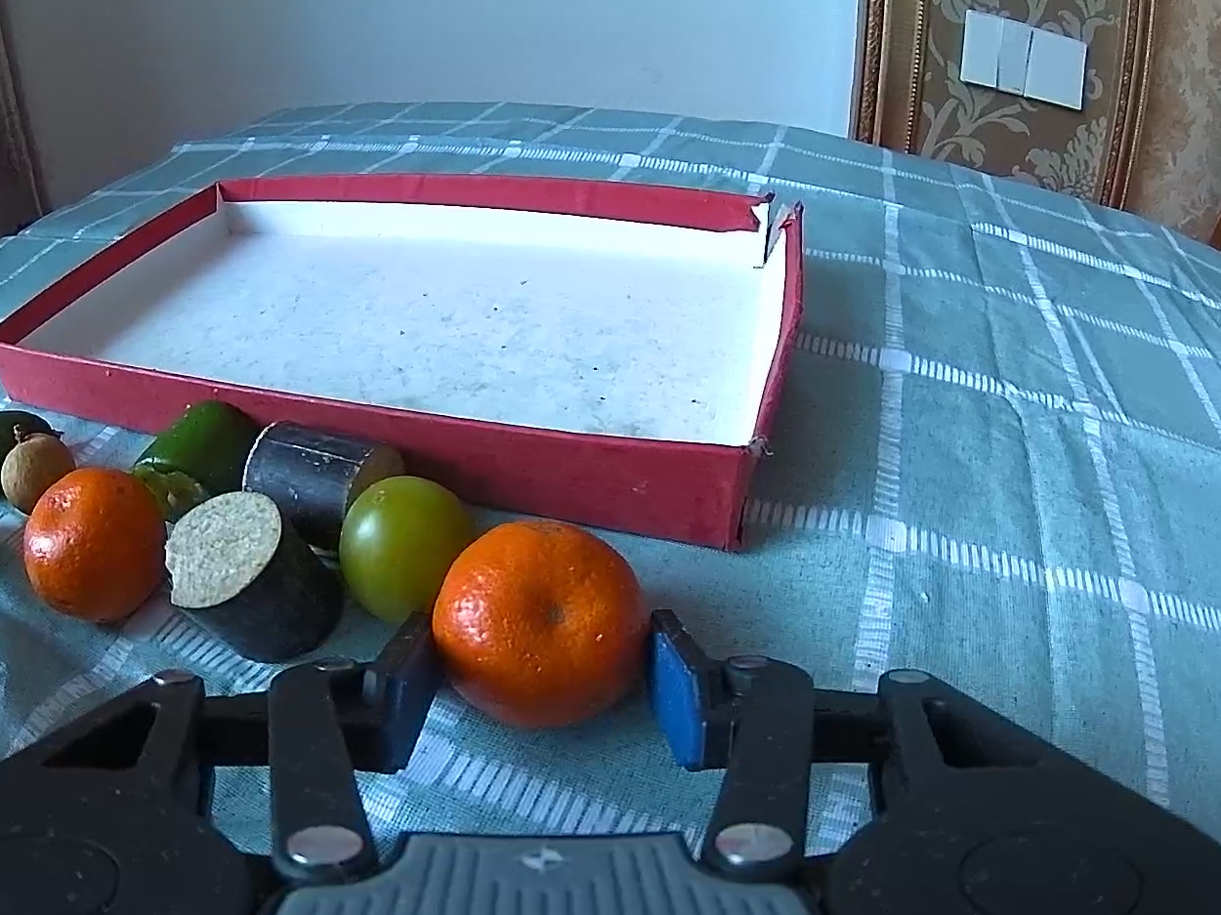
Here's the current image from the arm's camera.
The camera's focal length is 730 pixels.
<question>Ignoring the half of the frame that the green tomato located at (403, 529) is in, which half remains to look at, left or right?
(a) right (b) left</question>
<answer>a</answer>
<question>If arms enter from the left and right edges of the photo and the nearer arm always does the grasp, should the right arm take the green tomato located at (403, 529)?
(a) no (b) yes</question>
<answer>a</answer>
